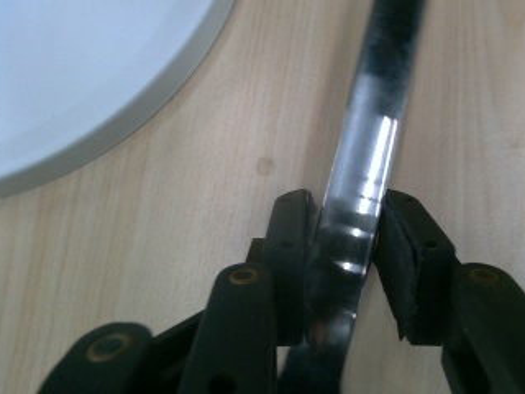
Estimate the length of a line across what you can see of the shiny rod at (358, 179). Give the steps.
Real size ≈ 1.4 cm
Edges: (331, 173), (384, 185)
Apparent size = √((384 − 331)² + (185 − 173)²) = 54 px
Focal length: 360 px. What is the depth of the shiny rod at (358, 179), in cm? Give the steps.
Depth = focal length × real size / apparent size = 360 × 1.4 / 54 = 9.3 cm
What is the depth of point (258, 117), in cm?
12.1
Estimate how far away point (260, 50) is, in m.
0.125
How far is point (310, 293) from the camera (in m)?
0.083
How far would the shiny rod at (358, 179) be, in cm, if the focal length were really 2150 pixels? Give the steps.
Depth = focal length × real size / apparent size = 2150 × 1.4 / 54 = 55.7 cm
